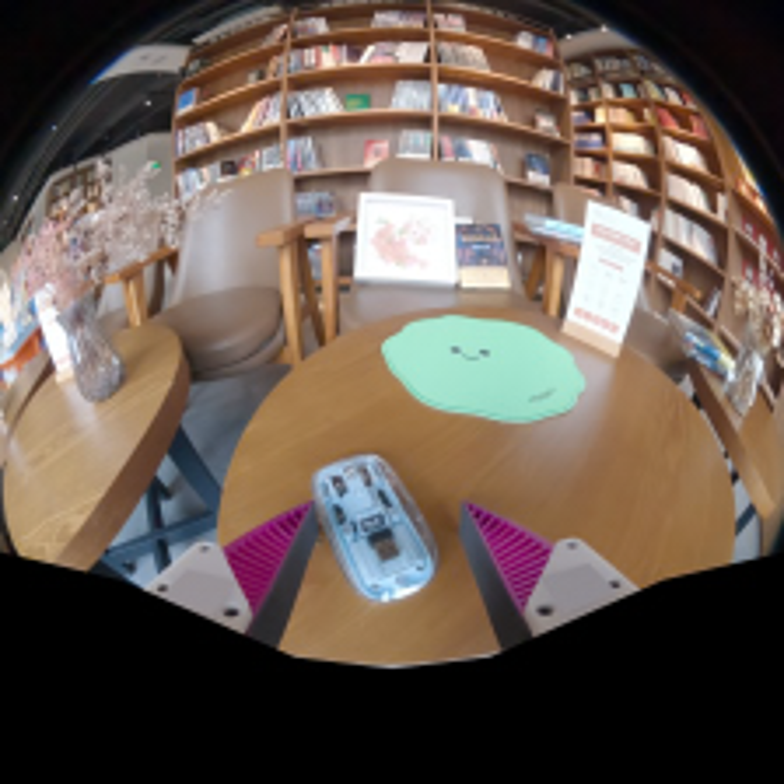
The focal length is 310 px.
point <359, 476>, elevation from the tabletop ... 2.0 centimeters
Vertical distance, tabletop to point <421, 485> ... 0.0 centimeters
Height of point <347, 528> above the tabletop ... 1.9 centimeters
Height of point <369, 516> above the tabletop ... 1.8 centimeters
